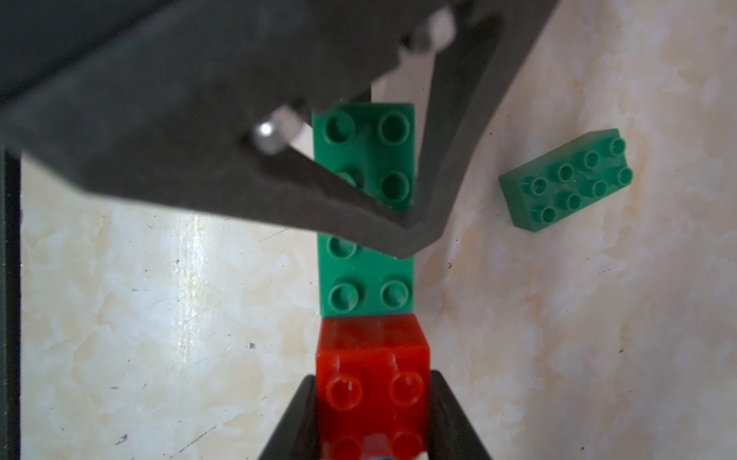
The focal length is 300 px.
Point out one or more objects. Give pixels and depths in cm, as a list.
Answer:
- red brick (373, 370): 8.4 cm

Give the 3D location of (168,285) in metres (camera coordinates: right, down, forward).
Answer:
(-0.108, 0.028, 0.167)

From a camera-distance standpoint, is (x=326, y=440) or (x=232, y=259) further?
(x=232, y=259)

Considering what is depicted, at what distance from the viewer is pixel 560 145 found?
0.590 feet

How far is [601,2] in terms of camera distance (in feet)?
0.55

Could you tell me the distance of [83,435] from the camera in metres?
0.17

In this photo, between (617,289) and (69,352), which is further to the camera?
(617,289)

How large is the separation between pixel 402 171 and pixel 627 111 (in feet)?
0.59

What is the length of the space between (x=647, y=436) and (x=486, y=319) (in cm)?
16.5

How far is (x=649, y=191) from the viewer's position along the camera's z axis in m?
0.19

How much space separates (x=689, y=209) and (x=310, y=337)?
26.1 centimetres

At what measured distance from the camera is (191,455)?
0.18 meters

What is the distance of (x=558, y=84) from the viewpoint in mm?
173

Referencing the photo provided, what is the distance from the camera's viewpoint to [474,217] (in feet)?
0.59

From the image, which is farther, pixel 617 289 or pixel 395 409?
pixel 617 289

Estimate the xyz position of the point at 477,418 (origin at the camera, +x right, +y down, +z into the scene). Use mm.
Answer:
(73, 117, 204)

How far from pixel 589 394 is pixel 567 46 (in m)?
0.21

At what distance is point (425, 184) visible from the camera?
0.234 feet
